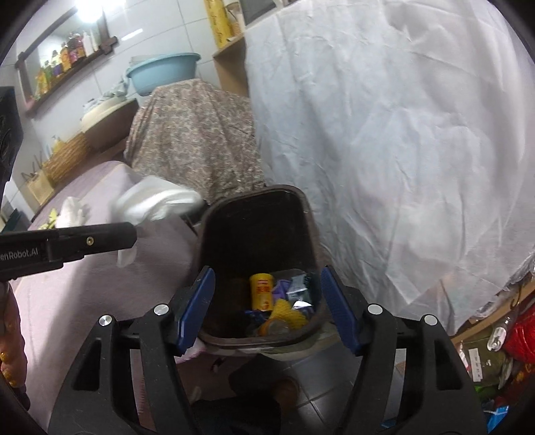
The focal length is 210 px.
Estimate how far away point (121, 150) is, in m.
0.627
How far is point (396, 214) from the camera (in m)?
0.206
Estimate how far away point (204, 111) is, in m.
0.700
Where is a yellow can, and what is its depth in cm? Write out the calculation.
Pixel: (262, 291)
Edges: (250, 292), (272, 292)
Size in pixels = 272 - 250 = 22 px
Real size: about 5.9 cm
Depth = focal length * real size / size in pixels = 210 * 5.9 / 22 = 56.3 cm
